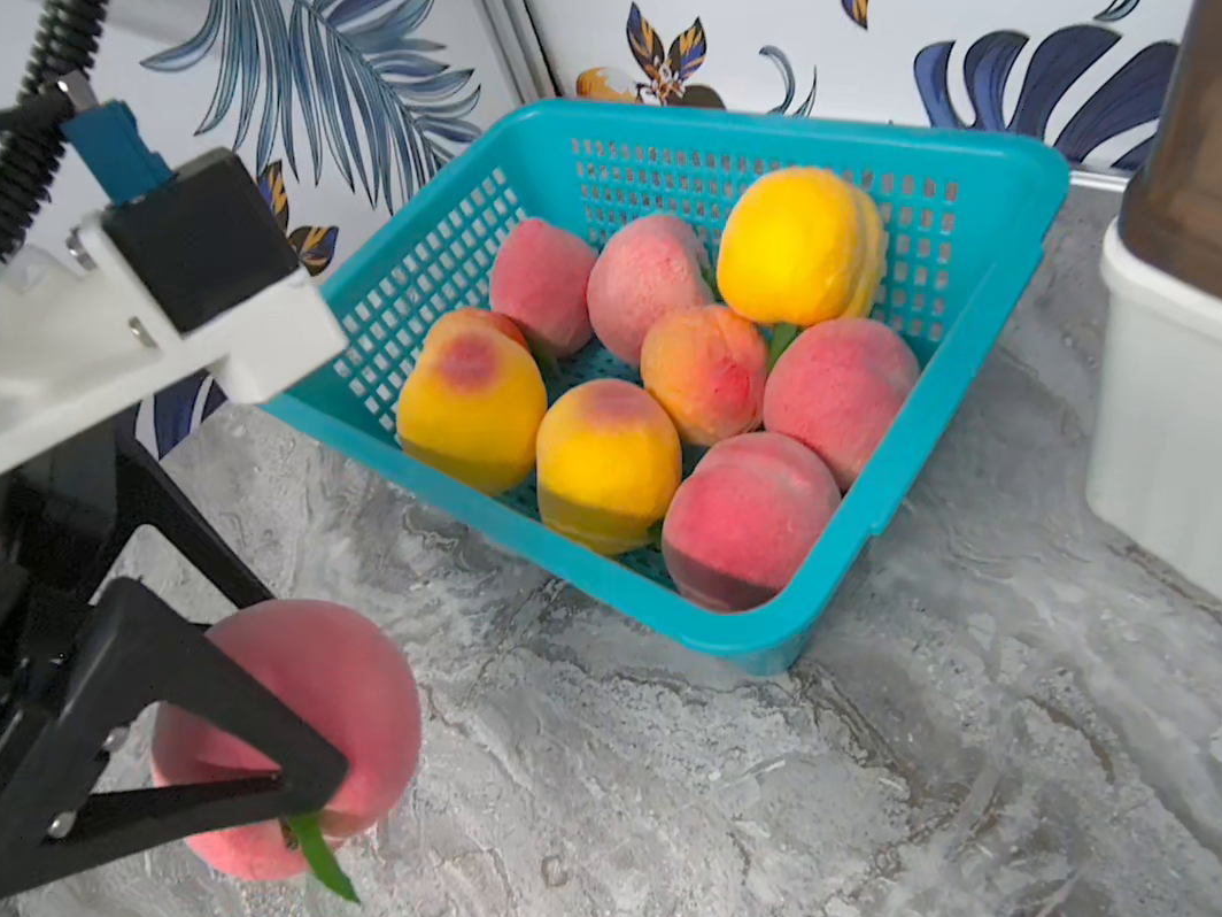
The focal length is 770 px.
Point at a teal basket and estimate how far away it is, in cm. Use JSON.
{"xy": [585, 166], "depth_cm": 50.0}
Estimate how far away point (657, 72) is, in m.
0.686
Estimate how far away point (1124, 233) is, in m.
0.241
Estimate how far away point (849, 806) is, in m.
0.308
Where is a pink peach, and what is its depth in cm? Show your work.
Position in the image: (646, 280)
Opposite edges: (593, 325), (697, 239)
Size in pixels = √((697 − 593)² + (325 − 239)²) = 135 px
True size ≈ 7.4 cm
Distance = focal length × true size / size in pixels = 770 × 7.4 / 135 = 42.2 cm
